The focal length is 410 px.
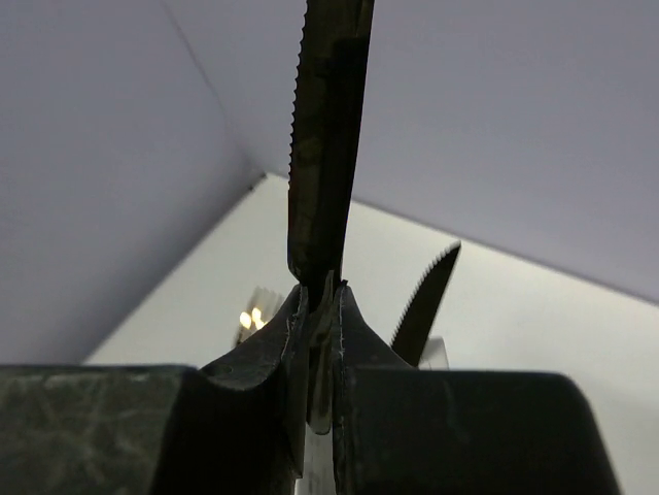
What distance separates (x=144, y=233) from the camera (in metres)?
0.531

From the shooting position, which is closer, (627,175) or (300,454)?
(300,454)

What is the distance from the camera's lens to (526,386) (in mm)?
33

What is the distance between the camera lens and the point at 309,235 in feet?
0.378

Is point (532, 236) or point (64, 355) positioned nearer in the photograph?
point (532, 236)

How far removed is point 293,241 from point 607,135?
0.780 feet

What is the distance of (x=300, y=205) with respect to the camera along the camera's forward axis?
110mm

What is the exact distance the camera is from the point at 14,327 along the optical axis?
45.1 cm

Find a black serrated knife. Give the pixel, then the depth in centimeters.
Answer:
(327,124), 9.7 centimeters

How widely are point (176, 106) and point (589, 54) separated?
452 mm

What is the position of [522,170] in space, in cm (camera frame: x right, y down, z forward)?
(14.5, -5.9, 31.6)

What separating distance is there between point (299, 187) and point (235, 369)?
0.169ft

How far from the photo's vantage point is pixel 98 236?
1.598 ft

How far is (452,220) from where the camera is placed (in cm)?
42.1

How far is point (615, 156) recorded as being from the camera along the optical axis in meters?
0.260

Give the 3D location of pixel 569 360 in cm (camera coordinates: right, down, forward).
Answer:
(19.0, 9.4, 32.8)

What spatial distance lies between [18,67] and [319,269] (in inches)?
16.95

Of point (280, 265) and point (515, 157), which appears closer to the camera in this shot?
point (515, 157)
